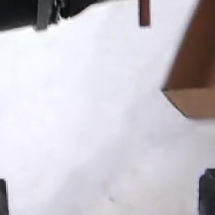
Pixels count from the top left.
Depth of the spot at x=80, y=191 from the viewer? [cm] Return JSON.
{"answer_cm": 49.9}

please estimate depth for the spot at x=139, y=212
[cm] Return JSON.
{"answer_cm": 44.3}

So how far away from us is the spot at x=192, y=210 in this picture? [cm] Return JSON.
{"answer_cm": 41.4}

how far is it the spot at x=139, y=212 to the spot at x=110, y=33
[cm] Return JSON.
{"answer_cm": 26.6}

